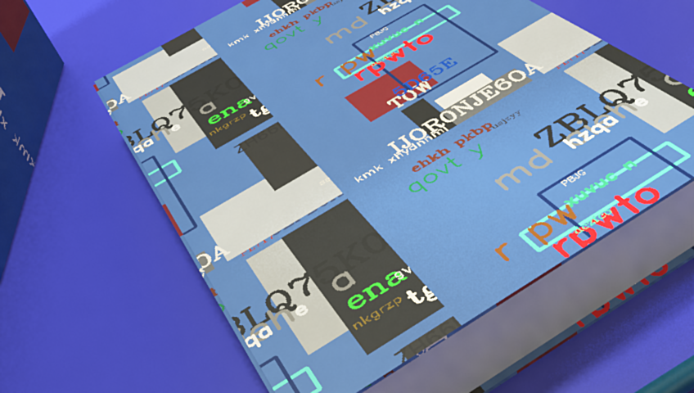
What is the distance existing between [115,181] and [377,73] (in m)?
0.100

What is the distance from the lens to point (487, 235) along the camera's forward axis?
0.196 metres

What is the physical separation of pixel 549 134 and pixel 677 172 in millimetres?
32

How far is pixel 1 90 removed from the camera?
0.313 metres

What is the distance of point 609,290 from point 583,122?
4.0 centimetres

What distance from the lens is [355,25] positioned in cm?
27.8

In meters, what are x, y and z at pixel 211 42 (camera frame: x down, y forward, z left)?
(-0.051, 0.298, 0.045)

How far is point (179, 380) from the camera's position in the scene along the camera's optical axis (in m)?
0.225

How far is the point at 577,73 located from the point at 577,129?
22mm

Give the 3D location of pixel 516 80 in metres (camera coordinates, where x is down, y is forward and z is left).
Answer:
(-0.030, 0.232, -0.044)

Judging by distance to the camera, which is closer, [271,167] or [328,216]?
[328,216]

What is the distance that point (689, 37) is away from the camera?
0.859 ft

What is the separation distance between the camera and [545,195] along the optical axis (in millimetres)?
199

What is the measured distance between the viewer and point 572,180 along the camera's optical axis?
0.200m

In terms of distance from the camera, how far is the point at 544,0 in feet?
0.982

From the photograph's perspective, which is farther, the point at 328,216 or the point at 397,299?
the point at 328,216

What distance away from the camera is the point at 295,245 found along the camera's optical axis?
212mm

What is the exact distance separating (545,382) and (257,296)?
6.5 centimetres

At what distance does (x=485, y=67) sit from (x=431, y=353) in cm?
9.0

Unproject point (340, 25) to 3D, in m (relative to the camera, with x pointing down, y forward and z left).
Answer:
(-0.053, 0.280, 0.002)

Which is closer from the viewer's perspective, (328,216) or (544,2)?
(328,216)

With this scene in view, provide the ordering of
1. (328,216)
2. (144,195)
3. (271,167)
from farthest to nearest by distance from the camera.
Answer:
1. (144,195)
2. (271,167)
3. (328,216)

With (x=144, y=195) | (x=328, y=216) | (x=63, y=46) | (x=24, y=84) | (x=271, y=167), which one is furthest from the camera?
(x=63, y=46)
